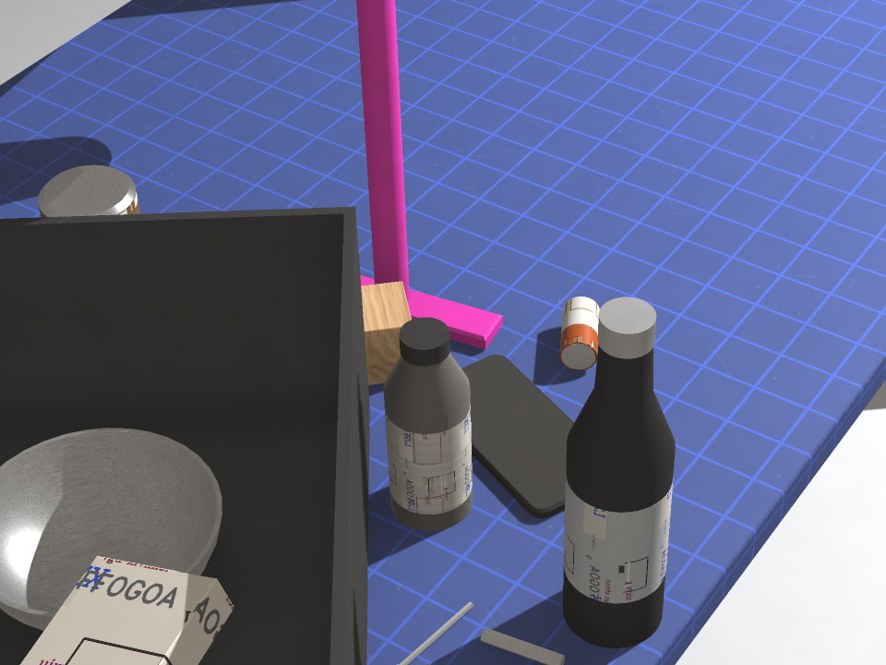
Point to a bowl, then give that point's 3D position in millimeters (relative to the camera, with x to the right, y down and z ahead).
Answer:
(100, 513), at (-217, 115, 1154)

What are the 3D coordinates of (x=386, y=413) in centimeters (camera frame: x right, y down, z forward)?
(-3.5, 4.9, 111.2)

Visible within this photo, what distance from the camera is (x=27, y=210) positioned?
142.5 centimetres

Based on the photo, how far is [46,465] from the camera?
3.749 ft

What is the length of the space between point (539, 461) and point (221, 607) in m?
0.28

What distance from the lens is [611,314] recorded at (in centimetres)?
95.1

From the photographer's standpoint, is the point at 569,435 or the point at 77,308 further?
the point at 77,308

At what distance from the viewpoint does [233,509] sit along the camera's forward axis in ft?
3.83

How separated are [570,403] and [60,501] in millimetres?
345

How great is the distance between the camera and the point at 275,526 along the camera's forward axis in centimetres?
115.6

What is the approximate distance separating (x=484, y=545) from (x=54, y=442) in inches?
10.85

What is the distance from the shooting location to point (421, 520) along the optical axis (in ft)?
3.77

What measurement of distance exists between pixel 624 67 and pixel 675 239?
24.2 centimetres

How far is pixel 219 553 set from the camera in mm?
1139

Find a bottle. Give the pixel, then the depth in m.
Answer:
(428,429), 1.097 m

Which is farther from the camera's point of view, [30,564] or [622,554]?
[30,564]

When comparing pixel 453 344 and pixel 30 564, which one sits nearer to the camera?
pixel 30 564

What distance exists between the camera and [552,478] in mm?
1174

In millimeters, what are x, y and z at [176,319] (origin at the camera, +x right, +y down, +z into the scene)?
(-172, -9, 1178)
